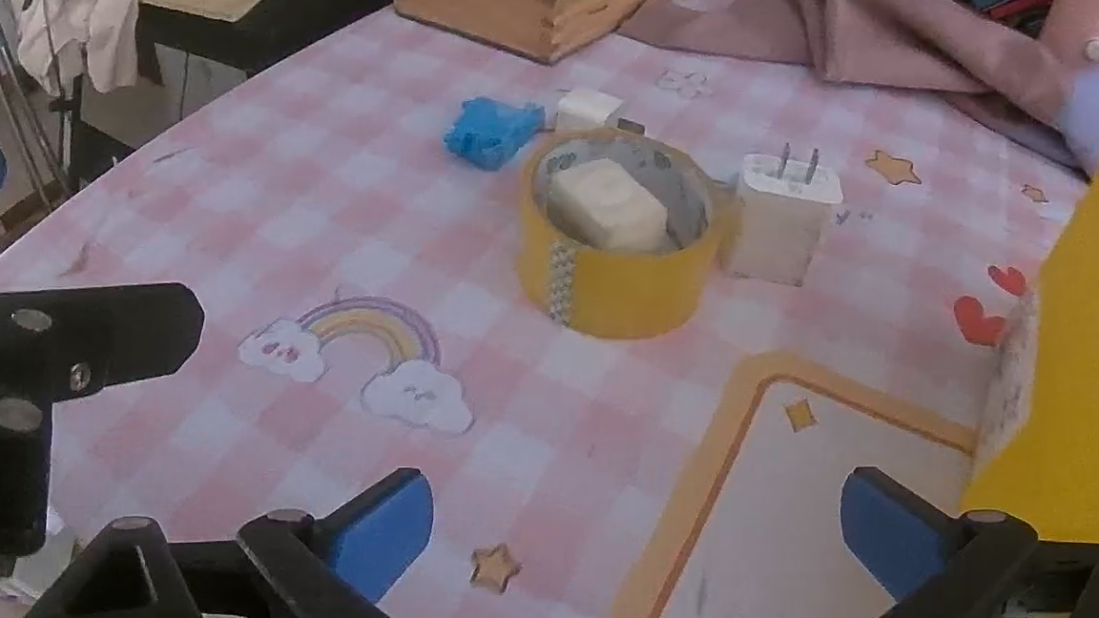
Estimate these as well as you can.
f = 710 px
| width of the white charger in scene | 4.1 cm. |
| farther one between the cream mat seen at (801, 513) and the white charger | The white charger. |
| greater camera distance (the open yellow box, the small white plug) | The small white plug. |
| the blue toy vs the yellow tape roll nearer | The yellow tape roll. |
